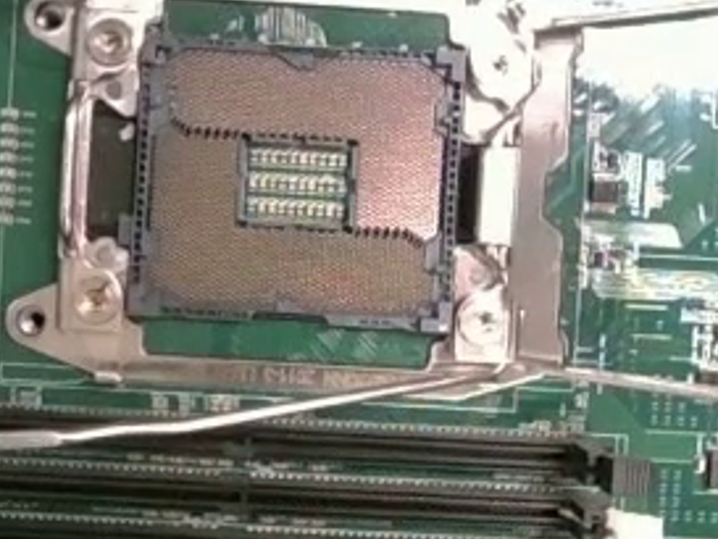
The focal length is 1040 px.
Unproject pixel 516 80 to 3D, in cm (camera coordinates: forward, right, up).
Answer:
(19.0, 2.8, 3.5)

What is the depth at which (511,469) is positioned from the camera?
0.20 m

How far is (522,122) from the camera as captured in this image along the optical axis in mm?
187

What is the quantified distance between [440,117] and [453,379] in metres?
0.05

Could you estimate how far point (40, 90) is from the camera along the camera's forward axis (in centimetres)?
18.7

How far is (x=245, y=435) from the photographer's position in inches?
7.50

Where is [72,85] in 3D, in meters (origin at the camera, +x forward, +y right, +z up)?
(0.183, -0.052, 0.033)

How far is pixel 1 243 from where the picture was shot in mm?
187

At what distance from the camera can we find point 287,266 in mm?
190

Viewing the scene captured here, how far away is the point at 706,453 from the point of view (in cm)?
20.1

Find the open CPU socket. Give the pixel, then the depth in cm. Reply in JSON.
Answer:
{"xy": [264, 190], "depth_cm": 19.0}

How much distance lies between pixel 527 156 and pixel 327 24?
4.4 cm

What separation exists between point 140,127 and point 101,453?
0.06m

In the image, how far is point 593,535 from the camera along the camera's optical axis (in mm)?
184

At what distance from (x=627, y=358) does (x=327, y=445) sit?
59 mm
